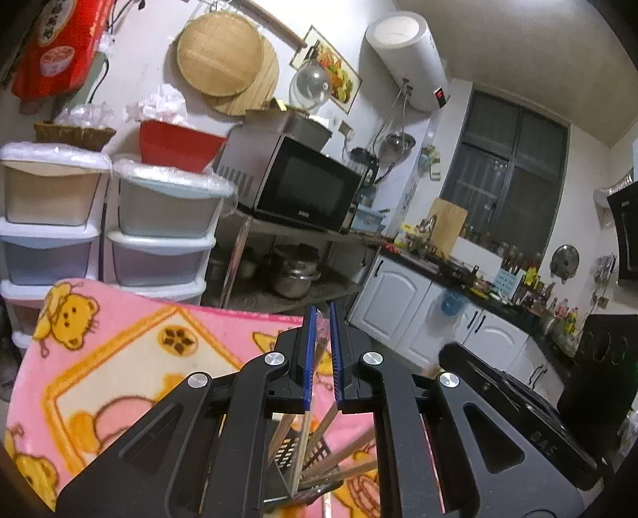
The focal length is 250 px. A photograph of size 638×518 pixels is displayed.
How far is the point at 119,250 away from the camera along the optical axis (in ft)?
1.614

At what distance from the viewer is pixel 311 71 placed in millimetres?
994

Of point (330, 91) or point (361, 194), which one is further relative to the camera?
point (361, 194)

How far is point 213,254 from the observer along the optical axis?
100.2 cm

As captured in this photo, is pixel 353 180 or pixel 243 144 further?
pixel 353 180

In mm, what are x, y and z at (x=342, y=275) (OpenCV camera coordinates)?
(181, 163, 1827)

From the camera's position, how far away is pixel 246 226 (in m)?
0.709

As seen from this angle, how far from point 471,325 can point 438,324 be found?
237 millimetres

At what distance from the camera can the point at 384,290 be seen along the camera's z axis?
170.2 cm

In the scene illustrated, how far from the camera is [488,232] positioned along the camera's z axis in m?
1.837

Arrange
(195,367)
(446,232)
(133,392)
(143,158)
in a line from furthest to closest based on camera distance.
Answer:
(446,232) > (143,158) > (195,367) > (133,392)

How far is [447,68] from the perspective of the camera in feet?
5.510

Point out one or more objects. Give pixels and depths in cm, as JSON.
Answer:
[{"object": "dark perforated utensil basket", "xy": [287, 450], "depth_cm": 22.6}]

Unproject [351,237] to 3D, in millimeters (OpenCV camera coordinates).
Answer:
(174, -90, 1304)

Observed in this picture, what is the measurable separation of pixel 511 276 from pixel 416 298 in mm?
972

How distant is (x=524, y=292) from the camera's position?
4.807ft

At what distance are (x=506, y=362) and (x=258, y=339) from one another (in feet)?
5.337

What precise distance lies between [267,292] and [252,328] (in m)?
0.527
